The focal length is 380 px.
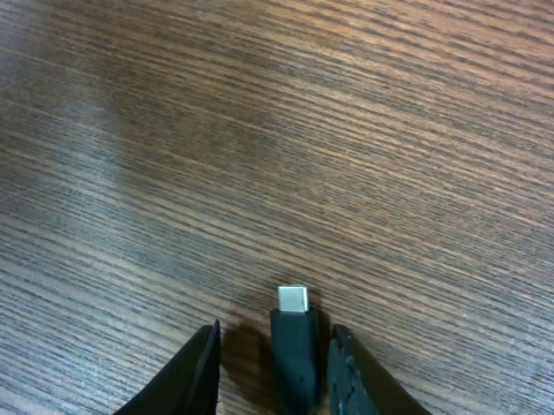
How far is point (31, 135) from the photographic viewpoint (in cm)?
11.1

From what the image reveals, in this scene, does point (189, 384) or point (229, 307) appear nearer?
point (189, 384)

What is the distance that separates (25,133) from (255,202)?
0.240 ft

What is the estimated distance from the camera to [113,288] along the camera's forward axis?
0.345ft

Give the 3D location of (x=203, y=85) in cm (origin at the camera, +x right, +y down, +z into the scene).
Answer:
(-2.1, -3.5, 10.7)

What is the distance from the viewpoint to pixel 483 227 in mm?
98

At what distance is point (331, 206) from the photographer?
102 mm

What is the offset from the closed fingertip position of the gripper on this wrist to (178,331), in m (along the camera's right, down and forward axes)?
(-0.026, 0.000, 0.008)

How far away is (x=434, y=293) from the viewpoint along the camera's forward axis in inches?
3.85

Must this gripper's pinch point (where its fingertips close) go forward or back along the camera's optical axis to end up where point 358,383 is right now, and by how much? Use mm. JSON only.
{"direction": "back", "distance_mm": 28}

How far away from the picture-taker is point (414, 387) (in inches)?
3.80

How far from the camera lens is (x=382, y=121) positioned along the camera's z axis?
0.102 metres

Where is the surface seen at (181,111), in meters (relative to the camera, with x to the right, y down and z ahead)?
(-0.027, -0.028, 0.107)

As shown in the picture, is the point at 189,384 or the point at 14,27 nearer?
the point at 189,384

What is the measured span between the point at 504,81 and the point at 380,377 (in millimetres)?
84

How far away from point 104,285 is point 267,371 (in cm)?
5.2

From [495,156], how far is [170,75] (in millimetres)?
93

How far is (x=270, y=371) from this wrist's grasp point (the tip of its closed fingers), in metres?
0.011

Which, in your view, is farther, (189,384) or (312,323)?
(312,323)

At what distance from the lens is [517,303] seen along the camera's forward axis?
96mm

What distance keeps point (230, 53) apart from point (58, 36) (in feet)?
0.177

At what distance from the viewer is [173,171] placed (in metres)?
0.106

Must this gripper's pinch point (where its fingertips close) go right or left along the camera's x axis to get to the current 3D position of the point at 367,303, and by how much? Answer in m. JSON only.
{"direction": "right", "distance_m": 0.025}

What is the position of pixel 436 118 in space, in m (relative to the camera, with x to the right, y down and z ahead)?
(0.043, -0.024, 0.101)
